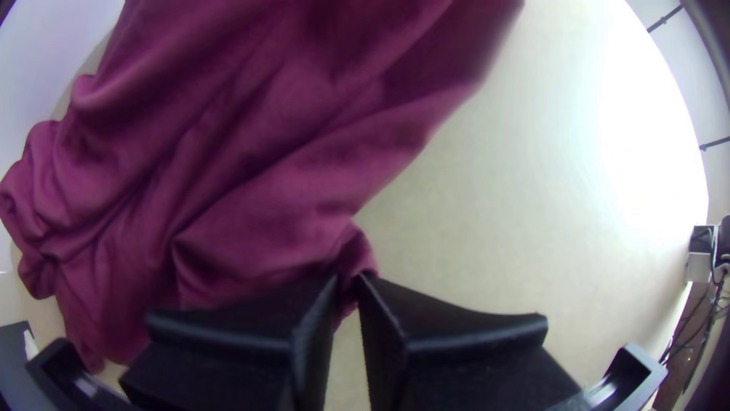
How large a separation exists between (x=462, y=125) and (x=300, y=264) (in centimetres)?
10.5

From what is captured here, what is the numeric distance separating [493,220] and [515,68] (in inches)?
3.94

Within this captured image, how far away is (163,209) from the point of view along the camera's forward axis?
105mm

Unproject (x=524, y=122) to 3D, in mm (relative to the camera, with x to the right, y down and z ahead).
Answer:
(103, -51, 120)

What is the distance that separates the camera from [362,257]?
110 mm

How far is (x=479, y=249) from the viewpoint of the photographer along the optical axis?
0.390ft

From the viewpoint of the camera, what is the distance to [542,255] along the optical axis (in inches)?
4.59

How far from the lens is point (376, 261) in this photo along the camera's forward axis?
0.118 m

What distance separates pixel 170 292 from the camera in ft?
0.362

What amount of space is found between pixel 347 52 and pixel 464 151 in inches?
2.96

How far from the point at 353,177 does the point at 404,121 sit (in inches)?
1.31

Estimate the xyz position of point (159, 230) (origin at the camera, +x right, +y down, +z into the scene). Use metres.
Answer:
(-0.092, 0.010, 0.105)

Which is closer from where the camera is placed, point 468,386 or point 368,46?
point 468,386

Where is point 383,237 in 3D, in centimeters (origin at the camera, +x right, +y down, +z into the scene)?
(1.7, 1.3, 12.1)

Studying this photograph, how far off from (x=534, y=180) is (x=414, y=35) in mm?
101

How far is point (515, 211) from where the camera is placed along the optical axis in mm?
119

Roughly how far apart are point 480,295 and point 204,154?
0.497ft

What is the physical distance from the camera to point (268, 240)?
104 mm

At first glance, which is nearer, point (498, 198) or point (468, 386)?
point (468, 386)

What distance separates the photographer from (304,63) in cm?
10.7
